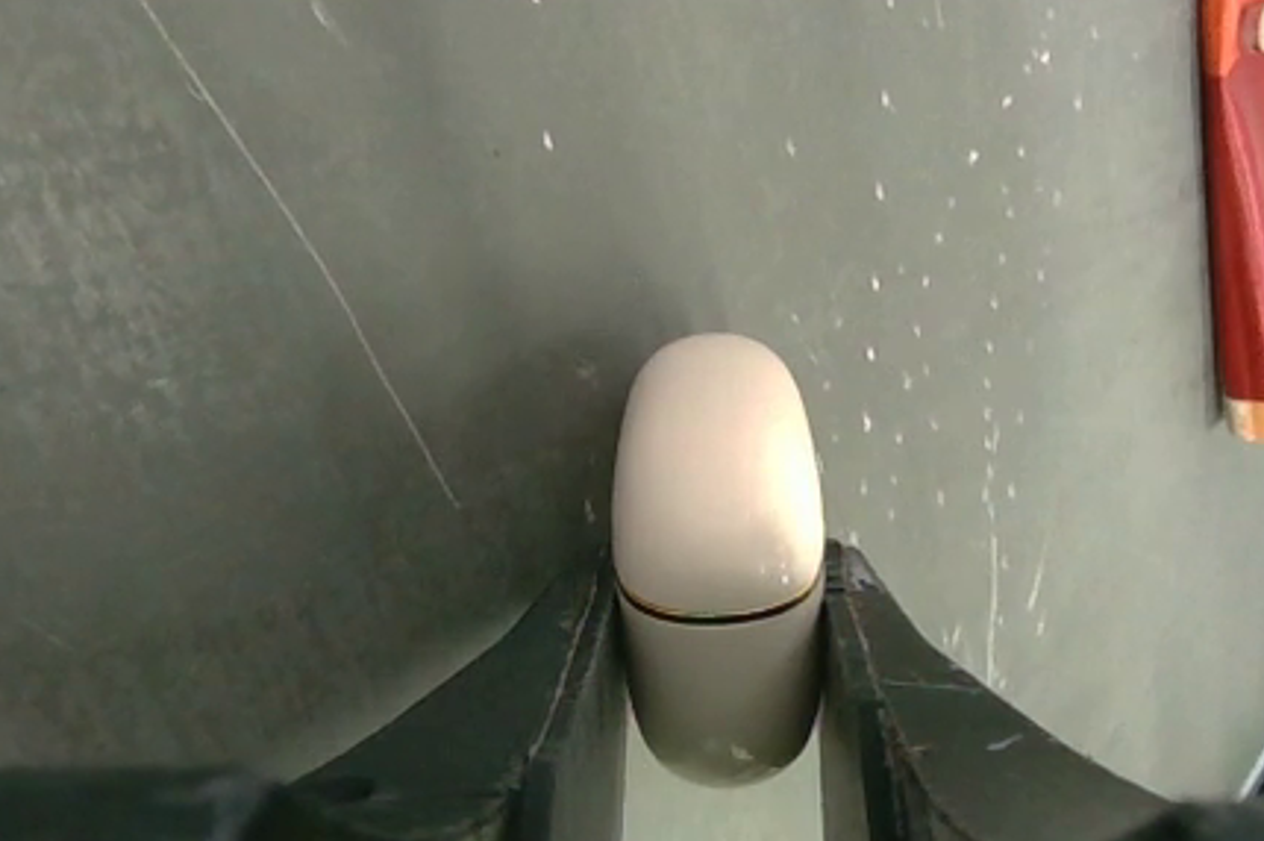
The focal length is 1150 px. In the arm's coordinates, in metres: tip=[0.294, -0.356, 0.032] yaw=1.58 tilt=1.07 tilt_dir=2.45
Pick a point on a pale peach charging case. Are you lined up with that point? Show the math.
Pale peach charging case: at (718, 516)
Where the gripper would land if it went straight down: (625, 553)
Offset right in the picture ≈ -0.024 m, after correcting for the viewing angle (in raw pixels, the point is right of the landing spot)
Offset up in the picture ≈ 0.014 m
Picture right, in the arm's axes = (cos(yaw), sin(yaw)) = (cos(1.58), sin(1.58)) = (-0.009, 1.000)
Picture up, in the arm's axes = (-sin(yaw), cos(yaw)) = (-1.000, -0.009)
Move = offset right * picture right + offset up * picture up = -0.024 * (-0.009, 1.000) + 0.014 * (-1.000, -0.009) = (-0.014, -0.024) m
Target = tip + move = (0.294, -0.356) + (-0.014, -0.024) = (0.280, -0.380) m
Length of the move = sqrt((-0.014)^2 + (-0.024)^2) = 0.028 m
Lined up (within 0.02 m)? 0.028 >= 0.02, so no
